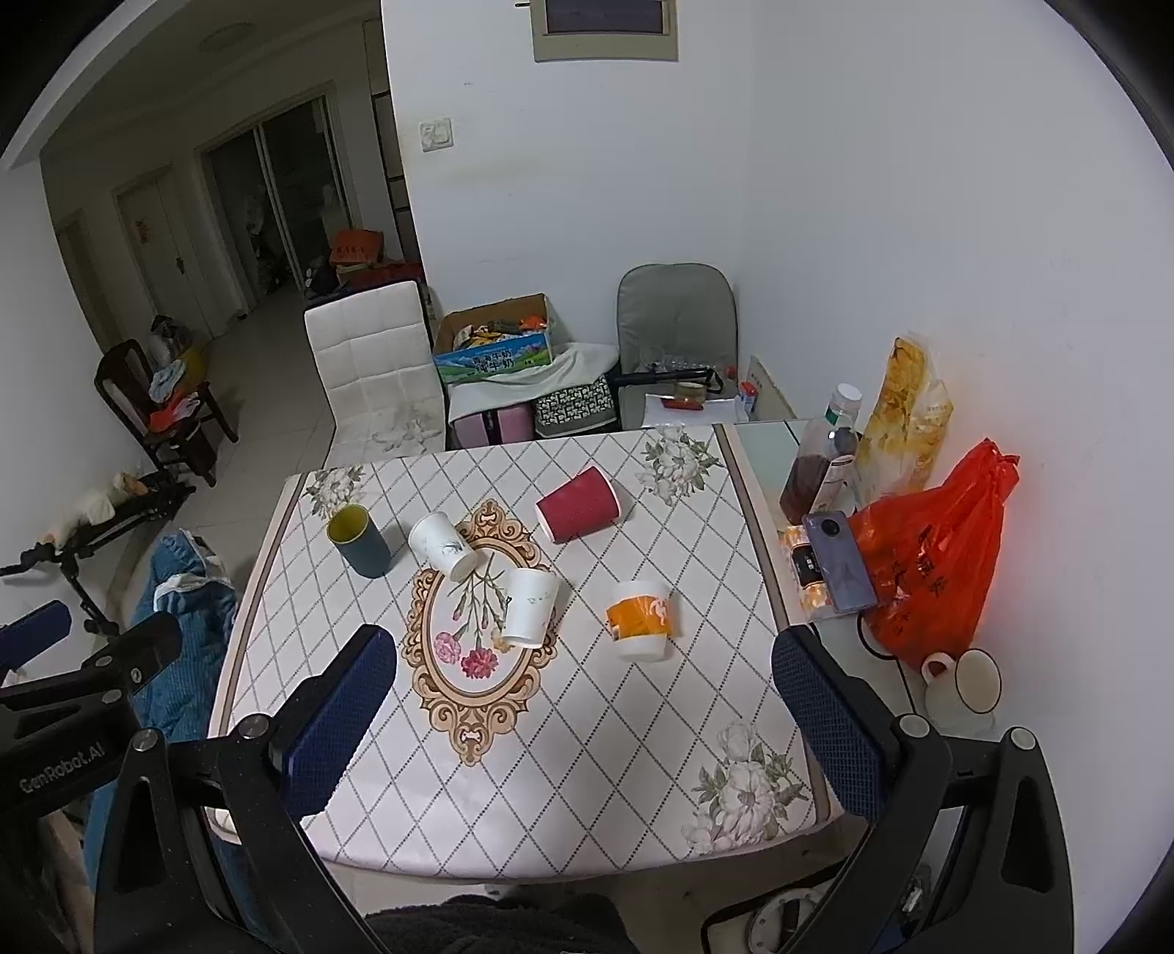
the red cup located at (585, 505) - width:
112 millimeters.
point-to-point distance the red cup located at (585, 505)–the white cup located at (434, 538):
218 millimeters.
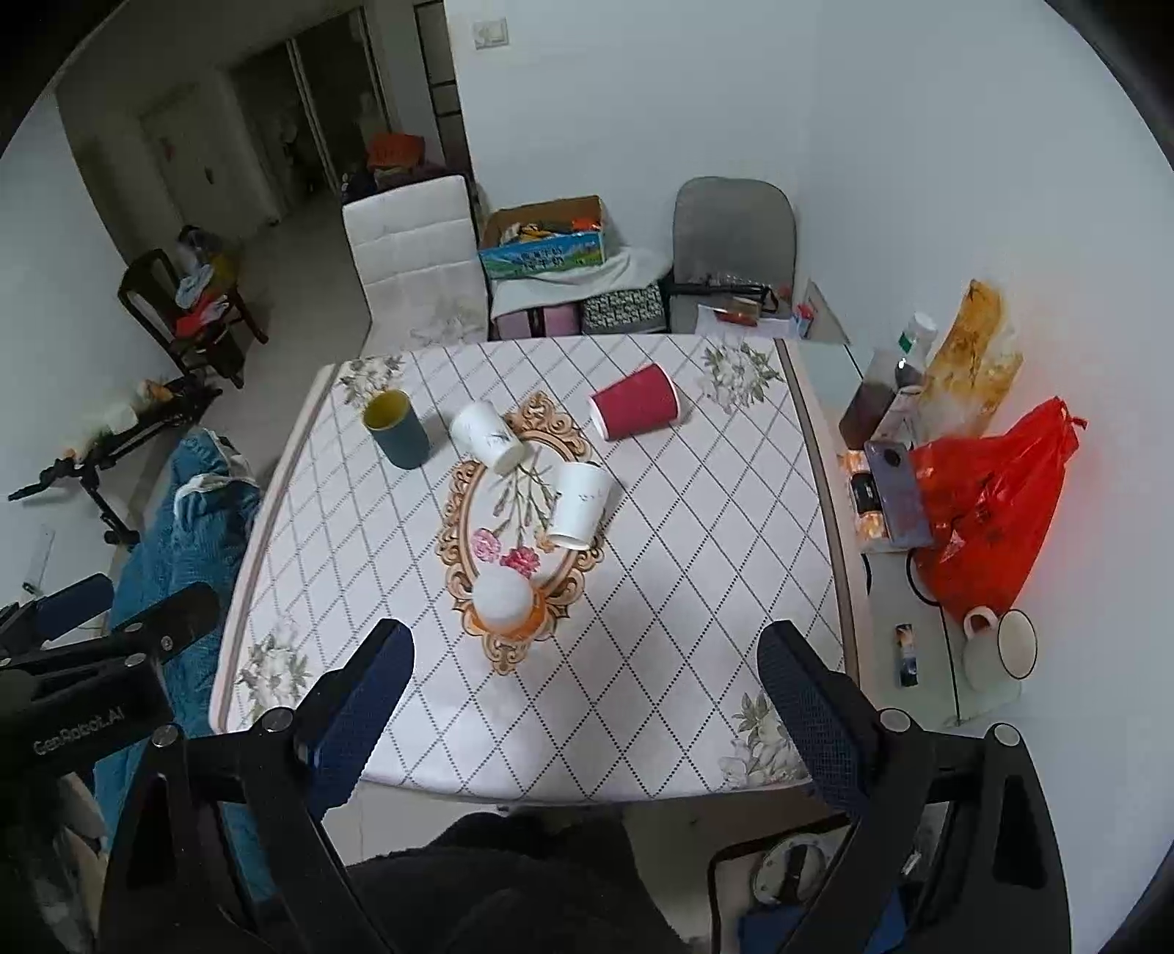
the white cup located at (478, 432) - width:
69 millimeters.
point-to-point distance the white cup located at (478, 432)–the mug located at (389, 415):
152 millimeters.
